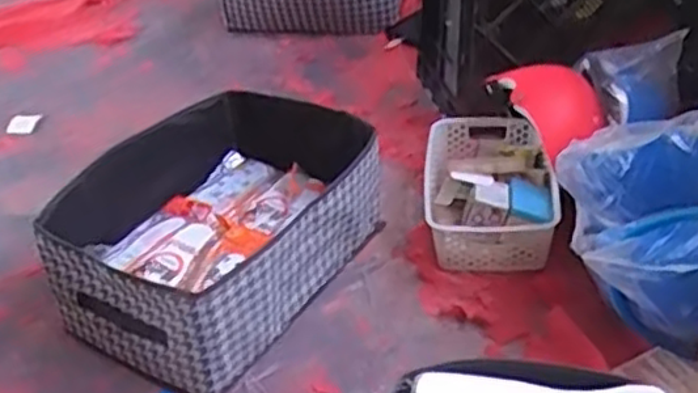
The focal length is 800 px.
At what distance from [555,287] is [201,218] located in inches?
20.83

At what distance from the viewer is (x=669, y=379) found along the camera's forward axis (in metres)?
1.000

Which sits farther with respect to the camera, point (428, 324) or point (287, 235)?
point (428, 324)

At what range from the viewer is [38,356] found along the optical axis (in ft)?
3.729

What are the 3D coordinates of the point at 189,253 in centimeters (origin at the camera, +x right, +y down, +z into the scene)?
(-22.8, 8.1, 114.4)

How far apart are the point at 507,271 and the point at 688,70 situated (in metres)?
0.638

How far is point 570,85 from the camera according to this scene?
4.114 ft

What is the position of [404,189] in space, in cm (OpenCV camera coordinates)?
(9.3, -1.2, 134.8)

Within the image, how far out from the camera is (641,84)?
120.4 centimetres

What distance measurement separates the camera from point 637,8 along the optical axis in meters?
1.464

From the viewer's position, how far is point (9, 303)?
3.867 feet

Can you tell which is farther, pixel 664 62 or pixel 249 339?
pixel 664 62

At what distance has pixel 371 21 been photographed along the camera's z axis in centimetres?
185.1

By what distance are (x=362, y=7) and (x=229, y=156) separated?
0.676 m

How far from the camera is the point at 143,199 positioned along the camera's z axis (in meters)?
1.206

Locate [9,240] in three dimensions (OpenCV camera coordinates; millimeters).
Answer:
(-533, 69, 1264)

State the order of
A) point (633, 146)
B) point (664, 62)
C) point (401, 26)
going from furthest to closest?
point (401, 26), point (664, 62), point (633, 146)

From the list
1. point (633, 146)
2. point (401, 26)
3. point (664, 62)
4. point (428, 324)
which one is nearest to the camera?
point (633, 146)

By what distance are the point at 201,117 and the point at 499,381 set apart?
2.225 feet

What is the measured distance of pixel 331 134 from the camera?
125.2 centimetres

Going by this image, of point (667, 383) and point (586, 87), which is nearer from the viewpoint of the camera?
point (667, 383)

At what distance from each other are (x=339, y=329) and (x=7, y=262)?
1.754 ft

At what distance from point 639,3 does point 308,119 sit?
672 millimetres
